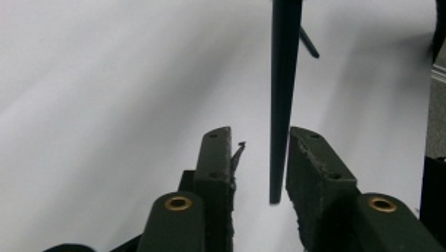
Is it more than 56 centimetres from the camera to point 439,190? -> no
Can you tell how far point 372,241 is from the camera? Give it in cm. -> 6 centimetres
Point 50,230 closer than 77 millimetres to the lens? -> no
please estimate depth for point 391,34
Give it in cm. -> 30 centimetres
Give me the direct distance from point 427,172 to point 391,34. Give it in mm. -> 161 millimetres
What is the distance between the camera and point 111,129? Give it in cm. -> 21 centimetres
